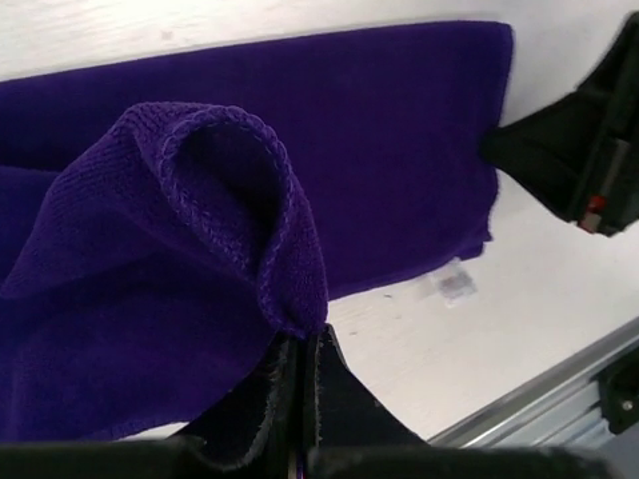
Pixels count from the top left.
What depth would a depth sensor at the camera report for the spot at pixel x=0, y=226?
Looks like 226 millimetres.
What's the distance from my viewpoint to the spot at pixel x=520, y=358?
The depth is 388 millimetres.
In this image, is the spot at pixel x=618, y=247 over 180 millimetres away from the camera? Return a boolean.
true
How far away from the viewer does the spot at pixel x=83, y=58 sit?
Depth: 234 millimetres.
For this image, determine the depth of the spot at pixel x=288, y=282.
About 130 millimetres.
From the camera, how far is the spot at pixel x=424, y=24?
About 281 millimetres from the camera.
